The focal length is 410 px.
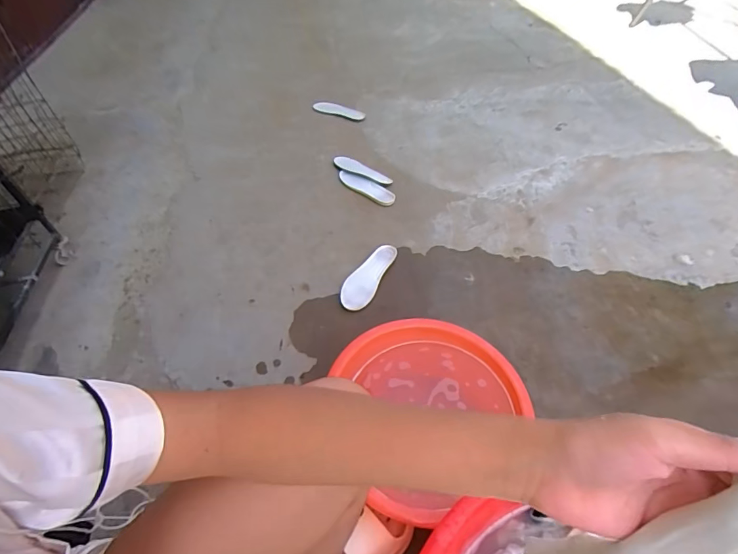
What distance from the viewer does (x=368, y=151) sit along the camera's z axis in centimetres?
150.1

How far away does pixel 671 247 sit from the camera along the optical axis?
1150 millimetres

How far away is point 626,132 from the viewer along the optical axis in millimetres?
1553

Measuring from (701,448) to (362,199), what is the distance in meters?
1.177

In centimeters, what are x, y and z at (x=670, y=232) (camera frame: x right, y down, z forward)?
(87.4, -12.8, 118.9)

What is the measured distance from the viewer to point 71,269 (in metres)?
1.166

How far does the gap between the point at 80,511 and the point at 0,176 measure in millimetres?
1153

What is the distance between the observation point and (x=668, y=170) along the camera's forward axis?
1398 millimetres

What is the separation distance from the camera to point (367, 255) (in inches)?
43.93

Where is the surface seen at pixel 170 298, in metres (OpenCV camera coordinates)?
(-0.506, 0.056, 1.047)

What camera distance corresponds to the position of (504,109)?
1.710 meters

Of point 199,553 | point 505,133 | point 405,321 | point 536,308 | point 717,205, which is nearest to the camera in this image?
point 199,553

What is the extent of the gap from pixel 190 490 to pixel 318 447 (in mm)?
158

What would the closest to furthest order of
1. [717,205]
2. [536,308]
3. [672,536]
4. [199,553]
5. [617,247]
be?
1. [672,536]
2. [199,553]
3. [536,308]
4. [617,247]
5. [717,205]

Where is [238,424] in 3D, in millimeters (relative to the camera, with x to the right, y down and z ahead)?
(-90, 101, 283)

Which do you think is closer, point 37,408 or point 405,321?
point 37,408

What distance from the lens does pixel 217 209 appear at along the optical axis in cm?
129.8

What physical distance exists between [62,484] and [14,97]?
1774mm

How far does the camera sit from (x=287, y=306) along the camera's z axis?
3.304 ft

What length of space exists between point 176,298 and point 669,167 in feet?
5.350

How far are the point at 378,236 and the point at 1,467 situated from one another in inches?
39.82

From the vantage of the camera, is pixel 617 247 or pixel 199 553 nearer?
pixel 199 553

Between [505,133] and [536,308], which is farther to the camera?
[505,133]
